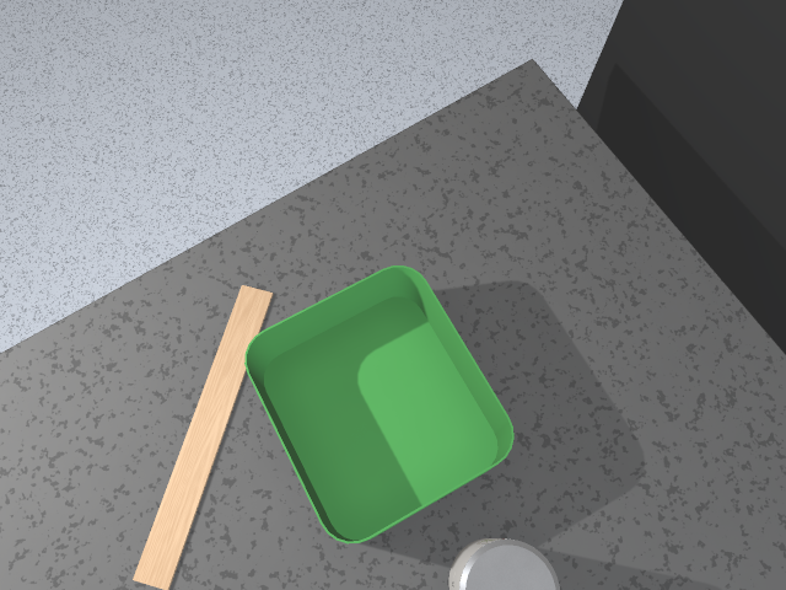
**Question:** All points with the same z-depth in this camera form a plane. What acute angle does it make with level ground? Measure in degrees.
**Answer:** 19

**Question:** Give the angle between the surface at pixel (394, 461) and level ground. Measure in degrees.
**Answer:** 0

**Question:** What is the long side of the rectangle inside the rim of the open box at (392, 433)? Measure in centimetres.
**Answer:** 19.1

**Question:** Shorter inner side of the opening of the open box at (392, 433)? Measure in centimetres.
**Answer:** 17.1

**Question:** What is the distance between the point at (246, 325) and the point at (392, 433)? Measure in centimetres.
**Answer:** 17.9

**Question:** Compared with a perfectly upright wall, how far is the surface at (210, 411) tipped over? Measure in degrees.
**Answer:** 90

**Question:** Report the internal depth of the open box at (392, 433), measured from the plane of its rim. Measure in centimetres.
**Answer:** 8.0

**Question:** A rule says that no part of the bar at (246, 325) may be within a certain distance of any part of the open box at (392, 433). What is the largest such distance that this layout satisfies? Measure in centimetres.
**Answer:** 1.7

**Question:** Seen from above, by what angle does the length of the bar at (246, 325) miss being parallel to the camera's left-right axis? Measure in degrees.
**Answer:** 75

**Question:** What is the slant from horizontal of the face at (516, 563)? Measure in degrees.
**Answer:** 0

